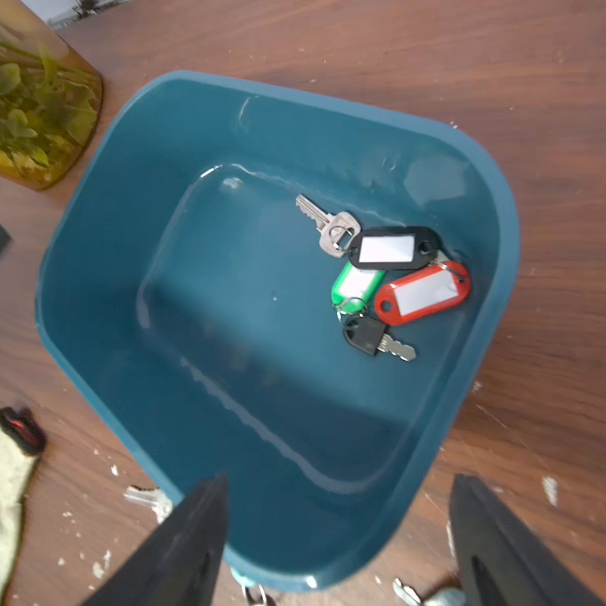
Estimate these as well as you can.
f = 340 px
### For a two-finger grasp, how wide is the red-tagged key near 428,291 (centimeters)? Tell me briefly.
The red-tagged key near 428,291 is approximately 2.1 cm in width.

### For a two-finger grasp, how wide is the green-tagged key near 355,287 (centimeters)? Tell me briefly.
The green-tagged key near 355,287 is approximately 2.1 cm in width.

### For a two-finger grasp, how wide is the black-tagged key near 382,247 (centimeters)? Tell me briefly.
The black-tagged key near 382,247 is approximately 2.2 cm in width.

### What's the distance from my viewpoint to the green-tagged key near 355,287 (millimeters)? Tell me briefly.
The estimated depth of the green-tagged key near 355,287 from the camera is 188 mm.

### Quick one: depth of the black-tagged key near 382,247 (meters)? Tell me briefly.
The camera is separated from the black-tagged key near 382,247 by 0.186 m.

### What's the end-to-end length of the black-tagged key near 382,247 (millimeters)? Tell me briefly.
Physically, the black-tagged key near 382,247 is about 50 mm in length.

